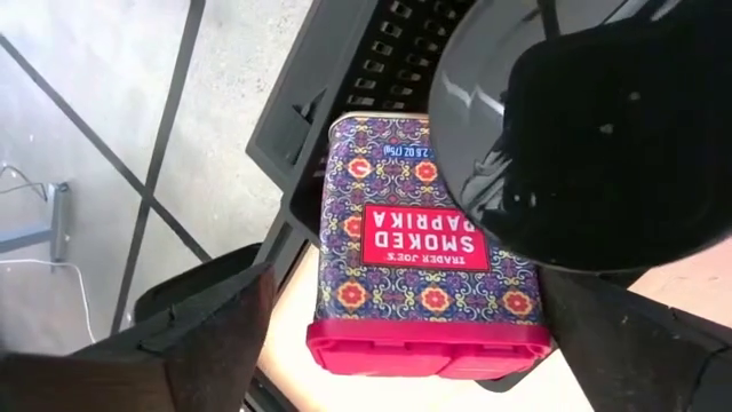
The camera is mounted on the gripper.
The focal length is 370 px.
**Question:** Figure out the distance from the fingertips to the smoked paprika tin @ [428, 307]. In cm, please. Format: JSON
**Answer:** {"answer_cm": 1.7}

